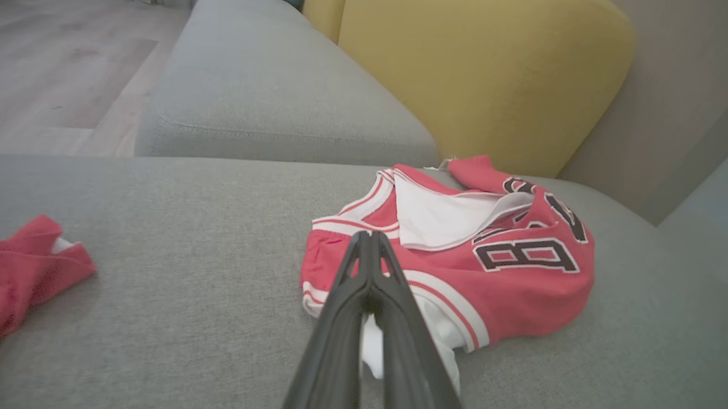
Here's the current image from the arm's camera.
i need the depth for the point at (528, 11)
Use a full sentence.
The depth of the point at (528, 11) is 51 centimetres.
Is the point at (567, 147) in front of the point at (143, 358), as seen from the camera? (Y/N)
N.
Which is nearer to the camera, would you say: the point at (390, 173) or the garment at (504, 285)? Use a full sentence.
Comparing the point at (390, 173) with the garment at (504, 285), the nearer to the camera is the garment at (504, 285).
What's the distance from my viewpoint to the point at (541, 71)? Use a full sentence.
Looking through the camera, the point at (541, 71) is about 51 centimetres away.
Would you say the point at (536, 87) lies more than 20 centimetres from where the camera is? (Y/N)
Y.
